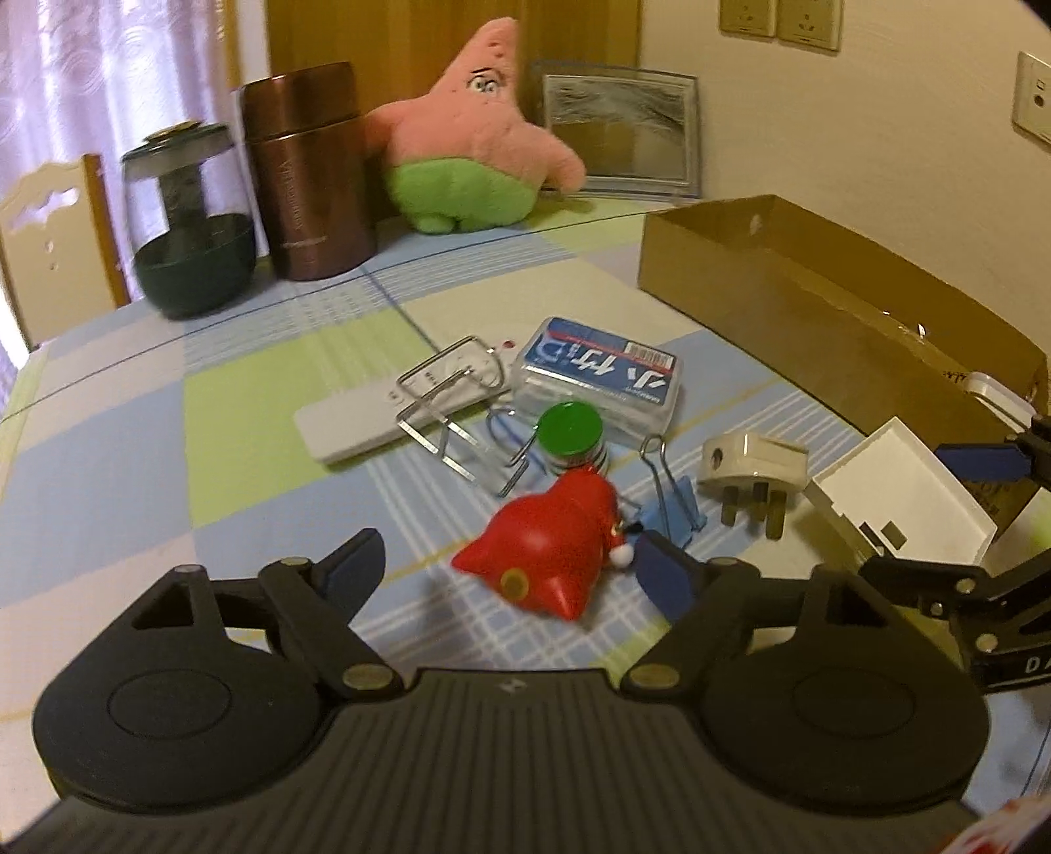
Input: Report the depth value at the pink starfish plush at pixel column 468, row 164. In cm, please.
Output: approx. 40.3cm
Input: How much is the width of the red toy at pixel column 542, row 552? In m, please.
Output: approx. 0.043m
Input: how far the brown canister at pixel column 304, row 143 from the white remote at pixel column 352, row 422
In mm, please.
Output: approx. 262mm
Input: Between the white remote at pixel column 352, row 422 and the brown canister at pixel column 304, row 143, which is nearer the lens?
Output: the white remote
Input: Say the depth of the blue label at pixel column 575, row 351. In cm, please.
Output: approx. 25.5cm
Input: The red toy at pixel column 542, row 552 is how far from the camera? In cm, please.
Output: approx. 16.4cm
